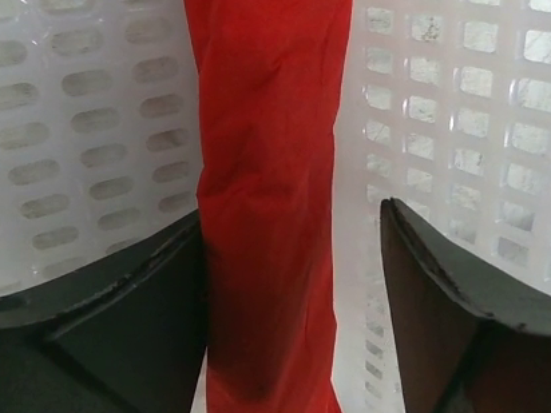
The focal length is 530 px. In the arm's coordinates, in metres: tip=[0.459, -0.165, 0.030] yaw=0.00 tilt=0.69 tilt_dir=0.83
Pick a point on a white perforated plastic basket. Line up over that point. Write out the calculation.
White perforated plastic basket: at (44, 95)
Spot straight below the gripper: (299, 208)
Gap right in the image: about -0.058 m
Gap up in the image: about 0.037 m
Image right, in the arm's axes = (cos(yaw), sin(yaw)) = (cos(0.00), sin(0.00)) = (1.000, 0.000)
Image up, in the arm's axes = (-sin(yaw), cos(yaw)) = (0.000, 1.000)
Move = gap right * image right + gap up * image up = -0.058 * (1.000, 0.000) + 0.037 * (0.000, 1.000) = (-0.058, 0.037) m
Target = tip + move = (0.459, -0.165) + (-0.058, 0.037) = (0.401, -0.128) m
Distance to move = sqrt((-0.058)^2 + 0.037^2) = 0.069 m
Lined up to begin with (within 0.02 m)? 0.069 >= 0.02, so no
